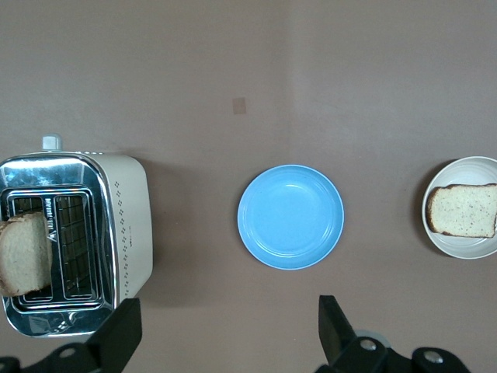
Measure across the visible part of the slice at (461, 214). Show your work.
Physical size ≈ 10.1 cm
Edge pixels: (461, 184), (461, 236)
Size in the image = 236 − 184 = 52 px
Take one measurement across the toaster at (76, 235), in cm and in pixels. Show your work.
Physical size ≈ 24.8 cm
Edge pixels: (73, 151), (80, 334)
Size in the image = √((80 − 73)² + (334 − 151)²) = 183 px
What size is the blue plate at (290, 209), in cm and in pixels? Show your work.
Physical size ≈ 19.8 cm
Edge pixels: (238, 217), (343, 217)
Size in the image = 343 − 238 = 105 px
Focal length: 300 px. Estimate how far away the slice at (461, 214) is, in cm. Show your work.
Distance from the camera = focal length × physical size / size in the image = 300 × 10.1 / 52 = 58.3 cm
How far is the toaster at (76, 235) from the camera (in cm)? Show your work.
Distance from the camera = focal length × physical size / size in the image = 300 × 24.8 / 183 = 40.7 cm
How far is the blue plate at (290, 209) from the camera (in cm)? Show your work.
Distance from the camera = focal length × physical size / size in the image = 300 × 19.8 / 105 = 56.6 cm
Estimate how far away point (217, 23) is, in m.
0.541
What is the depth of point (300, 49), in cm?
55.0
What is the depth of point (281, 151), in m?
0.568
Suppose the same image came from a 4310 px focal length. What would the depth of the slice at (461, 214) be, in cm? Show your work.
Distance from the camera = focal length × physical size / size in the image = 4310 × 10.1 / 52 = 837.1 cm
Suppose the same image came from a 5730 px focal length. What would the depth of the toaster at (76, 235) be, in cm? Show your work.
Distance from the camera = focal length × physical size / size in the image = 5730 × 24.8 / 183 = 776.5 cm
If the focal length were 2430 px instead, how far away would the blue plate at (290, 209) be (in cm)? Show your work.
Distance from the camera = focal length × physical size / size in the image = 2430 × 19.8 / 105 = 458.2 cm
